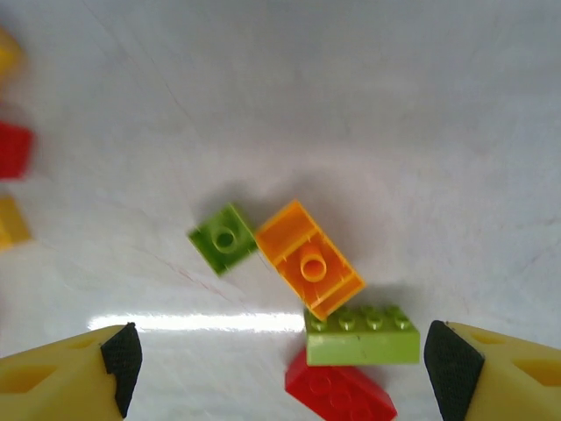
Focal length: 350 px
> Which side should I shove the green brick located at [365, 335] from, right or left, so it slides out of the frame across the more distant side edge? Return JSON.
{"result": "right"}
> With the camera turning leftward, would whatever is at the centre of the current view leave the shot later or earlier than the green brick located at [365, 335]? Return JSON.
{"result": "later"}
